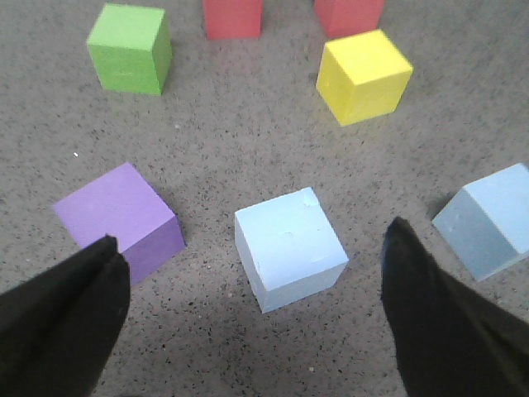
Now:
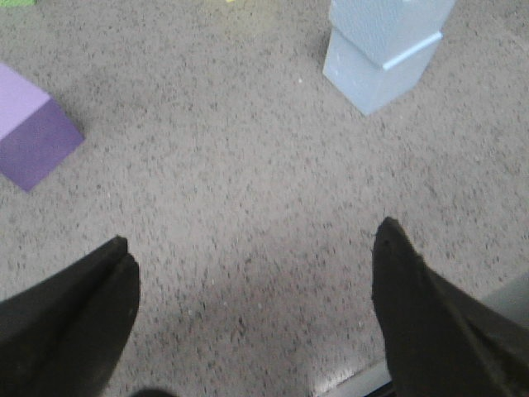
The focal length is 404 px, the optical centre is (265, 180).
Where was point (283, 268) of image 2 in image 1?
out of view
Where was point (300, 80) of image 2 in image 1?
hidden
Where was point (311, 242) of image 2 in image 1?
out of view
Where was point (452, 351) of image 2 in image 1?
on the gripper
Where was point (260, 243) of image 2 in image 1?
out of view
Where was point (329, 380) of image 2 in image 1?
out of view
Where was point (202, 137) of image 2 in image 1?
hidden
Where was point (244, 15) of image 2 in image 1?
[356, 142]
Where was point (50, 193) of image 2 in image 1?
[143, 298]
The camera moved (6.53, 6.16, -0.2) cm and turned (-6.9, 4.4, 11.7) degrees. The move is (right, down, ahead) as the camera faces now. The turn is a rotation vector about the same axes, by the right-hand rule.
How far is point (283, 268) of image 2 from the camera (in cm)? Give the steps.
In image 1: out of view, so can't triangulate
Estimated depth ~ 28.8 cm
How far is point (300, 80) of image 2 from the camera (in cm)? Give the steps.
In image 1: hidden, so can't triangulate
Estimated depth ~ 36.0 cm
